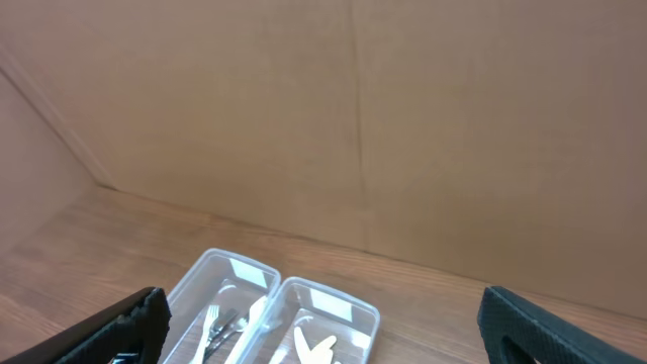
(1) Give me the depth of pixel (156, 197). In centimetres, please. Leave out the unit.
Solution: 97.7
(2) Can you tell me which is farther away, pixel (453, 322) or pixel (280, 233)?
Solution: pixel (280, 233)
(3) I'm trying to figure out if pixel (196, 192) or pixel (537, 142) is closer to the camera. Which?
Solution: pixel (537, 142)
